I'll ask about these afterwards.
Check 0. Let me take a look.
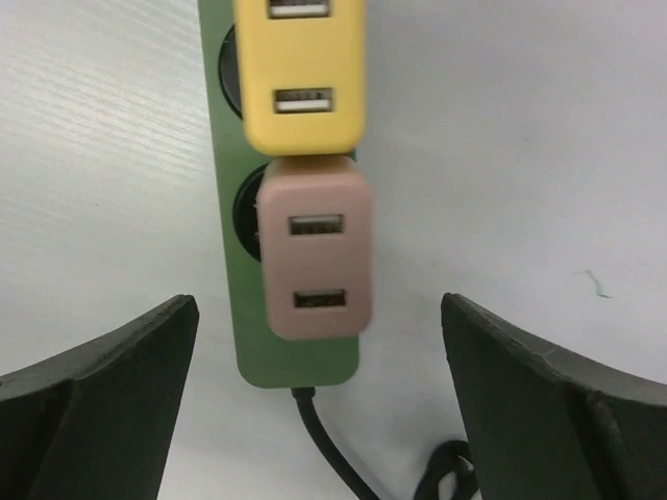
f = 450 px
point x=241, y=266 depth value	15.3 cm.
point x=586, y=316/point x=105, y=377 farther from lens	Point x=586, y=316.
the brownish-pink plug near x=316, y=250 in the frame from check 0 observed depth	10.4 cm.
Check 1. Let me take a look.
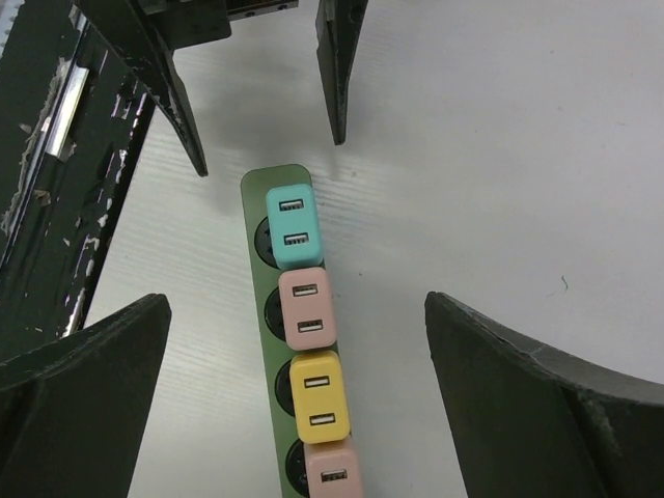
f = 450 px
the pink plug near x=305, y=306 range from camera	22.5 cm.
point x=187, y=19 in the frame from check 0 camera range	15.6 cm.
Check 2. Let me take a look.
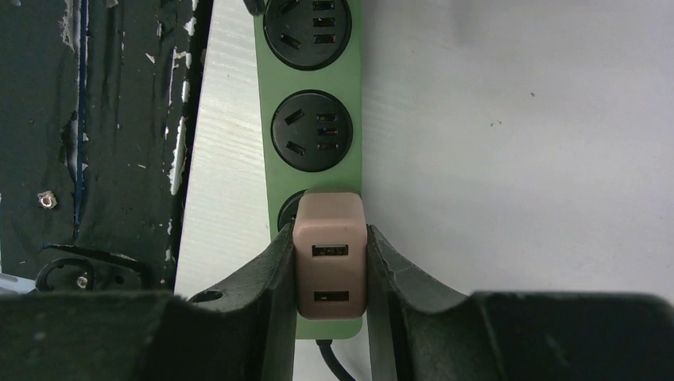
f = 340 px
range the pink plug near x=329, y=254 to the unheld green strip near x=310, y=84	7.5 cm.
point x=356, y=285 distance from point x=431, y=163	9.5 cm.
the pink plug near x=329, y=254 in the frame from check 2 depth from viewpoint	11.9 cm.
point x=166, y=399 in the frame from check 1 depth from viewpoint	28.7 cm.
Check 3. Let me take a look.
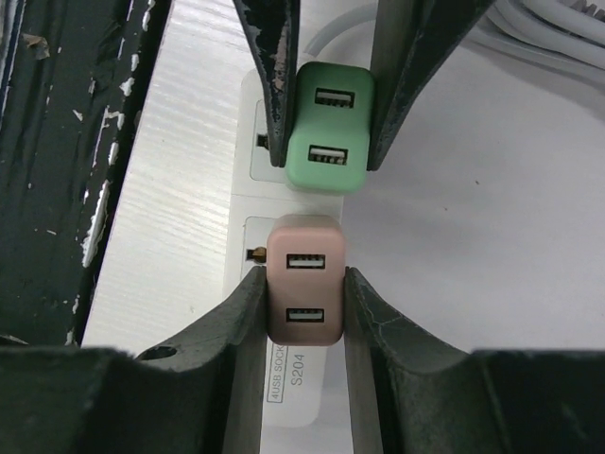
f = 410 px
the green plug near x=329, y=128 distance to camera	12.7 cm.
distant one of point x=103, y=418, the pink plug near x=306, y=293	The pink plug near x=306, y=293.
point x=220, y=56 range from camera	20.1 cm.
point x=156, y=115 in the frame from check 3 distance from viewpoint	20.5 cm.
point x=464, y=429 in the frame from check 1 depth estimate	11.8 cm.
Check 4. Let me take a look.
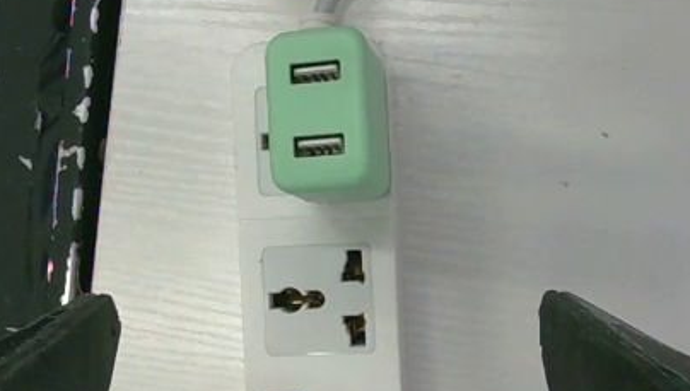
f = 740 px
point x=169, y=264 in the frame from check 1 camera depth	30.0 cm.
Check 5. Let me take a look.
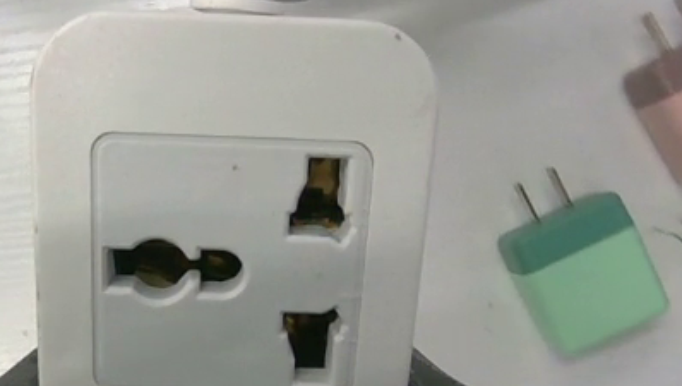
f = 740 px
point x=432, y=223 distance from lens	29.3 cm.
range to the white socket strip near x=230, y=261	9.3 cm.
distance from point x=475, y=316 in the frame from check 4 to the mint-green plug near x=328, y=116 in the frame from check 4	10.4 cm.
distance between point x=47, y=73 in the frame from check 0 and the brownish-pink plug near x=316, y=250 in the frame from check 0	13.0 cm.
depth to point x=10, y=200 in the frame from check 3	21.2 cm.
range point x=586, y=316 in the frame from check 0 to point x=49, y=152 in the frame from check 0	23.0 cm.
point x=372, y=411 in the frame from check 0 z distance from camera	20.9 cm.
